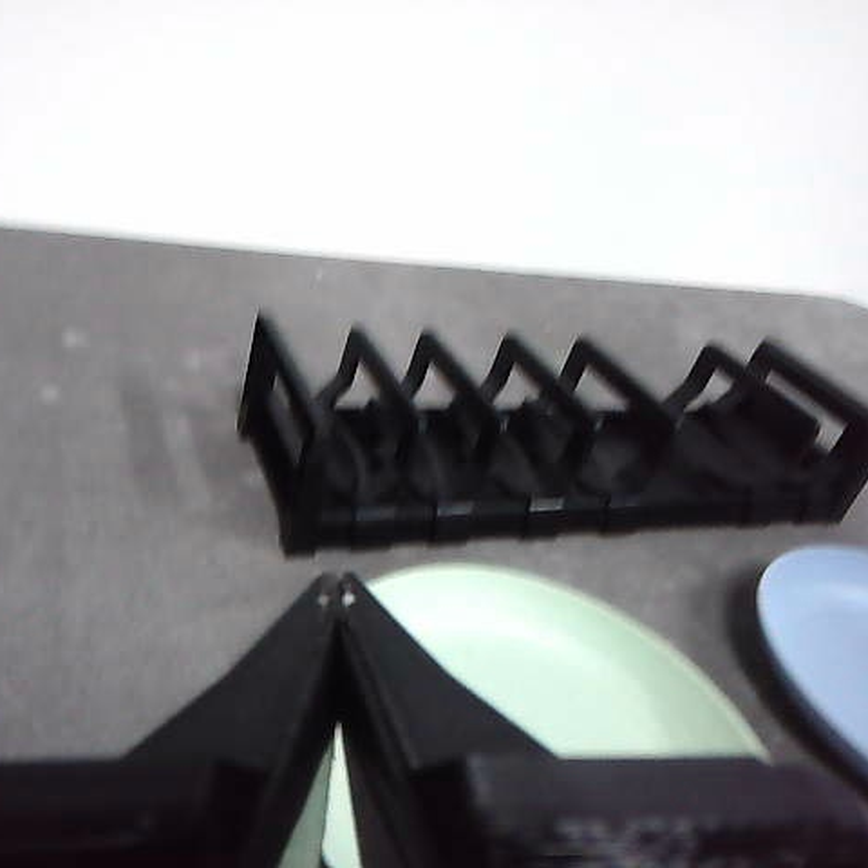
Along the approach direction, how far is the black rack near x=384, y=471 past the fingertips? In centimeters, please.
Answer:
28.7 centimeters or so.
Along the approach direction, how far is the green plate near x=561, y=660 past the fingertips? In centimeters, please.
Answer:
21.2 centimeters or so.
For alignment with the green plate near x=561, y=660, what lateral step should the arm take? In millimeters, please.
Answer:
I'd say 107 millimeters to the right.
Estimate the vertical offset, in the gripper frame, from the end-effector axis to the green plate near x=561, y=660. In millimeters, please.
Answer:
You'd move 164 millimeters down.
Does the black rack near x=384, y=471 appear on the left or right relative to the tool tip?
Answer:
Right!
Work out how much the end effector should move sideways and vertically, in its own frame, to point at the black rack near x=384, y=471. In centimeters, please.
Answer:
Move the gripper 2.6 centimeters to the right and 9.9 centimeters down.
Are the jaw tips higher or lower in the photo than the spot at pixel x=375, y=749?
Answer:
The jaw tips are higher in the photo.
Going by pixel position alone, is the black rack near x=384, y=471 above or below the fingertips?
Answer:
The black rack near x=384, y=471 appears above the fingertips in the image.
